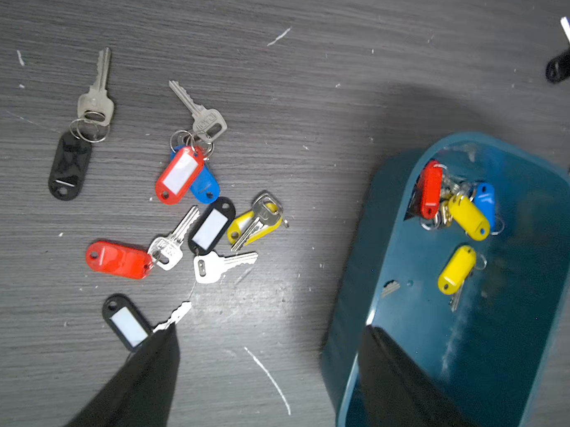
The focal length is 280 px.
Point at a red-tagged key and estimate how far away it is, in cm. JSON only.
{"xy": [111, 258], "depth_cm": 21.2}
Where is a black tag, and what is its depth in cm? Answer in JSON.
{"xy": [72, 157], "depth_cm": 20.2}
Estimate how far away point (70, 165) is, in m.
0.202
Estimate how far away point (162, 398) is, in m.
0.084
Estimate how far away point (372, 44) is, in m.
0.240
